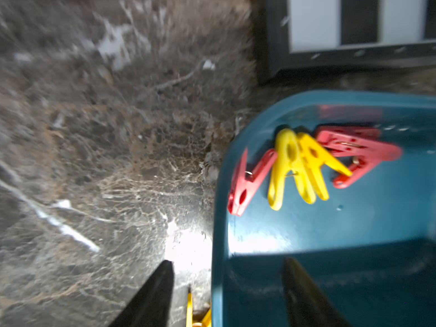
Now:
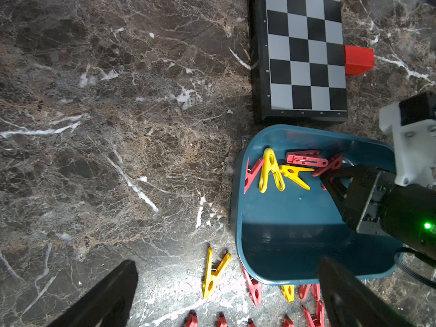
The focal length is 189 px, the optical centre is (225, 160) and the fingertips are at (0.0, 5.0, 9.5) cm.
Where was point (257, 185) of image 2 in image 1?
[264, 197]
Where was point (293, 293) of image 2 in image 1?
out of view
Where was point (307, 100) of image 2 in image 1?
[374, 22]
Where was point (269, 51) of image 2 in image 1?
out of view
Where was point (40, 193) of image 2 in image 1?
out of view
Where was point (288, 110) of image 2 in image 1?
[327, 51]
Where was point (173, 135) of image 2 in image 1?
[103, 124]
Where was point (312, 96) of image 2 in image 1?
[385, 12]
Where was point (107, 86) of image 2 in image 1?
out of view
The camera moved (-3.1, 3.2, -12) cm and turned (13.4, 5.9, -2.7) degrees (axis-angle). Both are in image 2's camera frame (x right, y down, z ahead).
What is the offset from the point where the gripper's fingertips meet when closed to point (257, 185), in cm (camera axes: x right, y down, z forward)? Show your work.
In image 1: (264, 197)
Lens distortion: small
With the camera's turn undone = (264, 197) rotated by (-13.4, -5.9, 2.7) degrees = (243, 247)
Disparity in y = 247 - 185 = 62 px
Pixels from centre = 247 - 160 = 87 px
Depth = (focal length * move down - pixels from centre * move ahead) / disparity = (189 * 3.2 - 87 * (-12)) / 62 = (604.8 - (-1044)) / 62 = 1648.8 / 62 = 26.6 cm
Right of the camera: about 4.5 cm
Down from the camera: about 3.3 cm
From the fingertips = (right, down, depth) - fingertips = (4.5, 3.3, 26.6) - (0.0, 5.0, 9.5) = (4.5, -1.7, 17.1) cm
Would the fingertips close on that exact spot? no
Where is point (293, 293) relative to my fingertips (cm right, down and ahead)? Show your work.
In image 1: out of view, so can't triangulate
Depth by eye: about 26.8 cm
Right of the camera: about 9.7 cm
Down from the camera: about 17.8 cm
From the fingertips = (right, down, depth) - fingertips = (9.7, 17.8, 26.8) - (0.0, 5.0, 9.5) = (9.7, 12.8, 17.3) cm
Would the fingertips close on that exact spot? no
